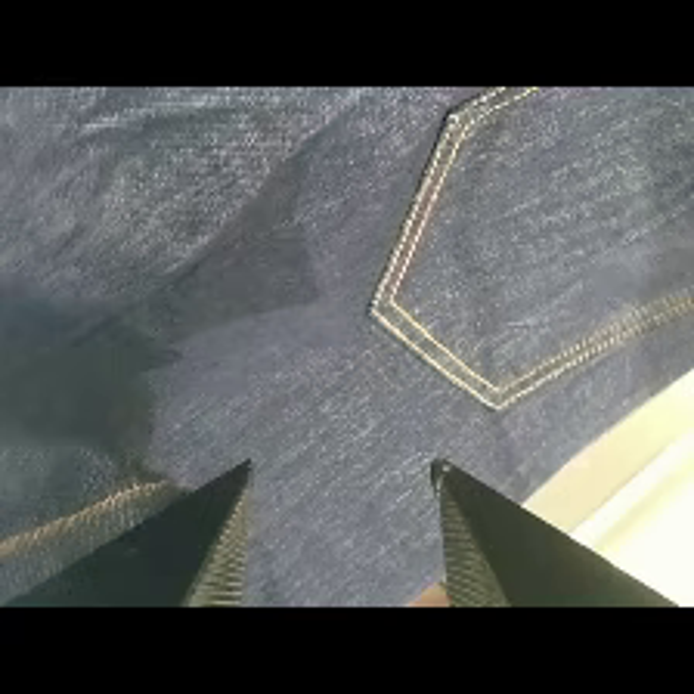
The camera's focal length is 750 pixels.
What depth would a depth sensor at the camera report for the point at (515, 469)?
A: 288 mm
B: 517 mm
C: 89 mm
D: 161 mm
A: 288 mm
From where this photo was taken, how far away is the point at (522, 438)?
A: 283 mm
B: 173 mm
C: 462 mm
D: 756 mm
A: 283 mm
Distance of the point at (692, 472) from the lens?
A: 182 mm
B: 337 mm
B: 337 mm
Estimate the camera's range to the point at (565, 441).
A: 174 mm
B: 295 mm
B: 295 mm
